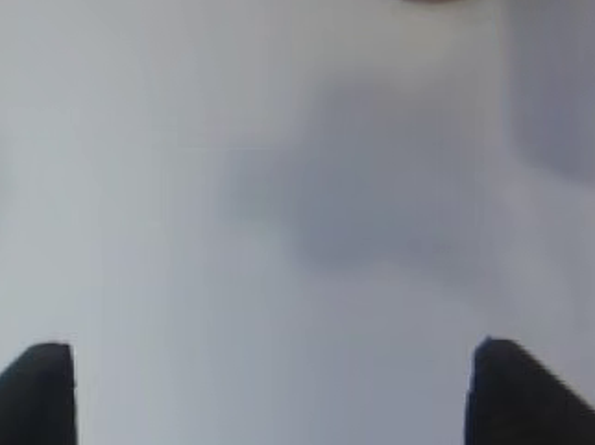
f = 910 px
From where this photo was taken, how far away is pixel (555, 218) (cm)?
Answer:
Approximately 32.2 centimeters.
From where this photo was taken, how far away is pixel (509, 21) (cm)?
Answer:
Approximately 33.0 centimeters.
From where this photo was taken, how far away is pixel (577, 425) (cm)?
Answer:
Approximately 9.7 centimeters.
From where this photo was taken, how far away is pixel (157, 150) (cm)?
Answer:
Approximately 30.4 centimeters.
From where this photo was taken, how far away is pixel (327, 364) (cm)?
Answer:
Approximately 30.2 centimeters.
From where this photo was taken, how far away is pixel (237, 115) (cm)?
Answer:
Approximately 30.9 centimeters.
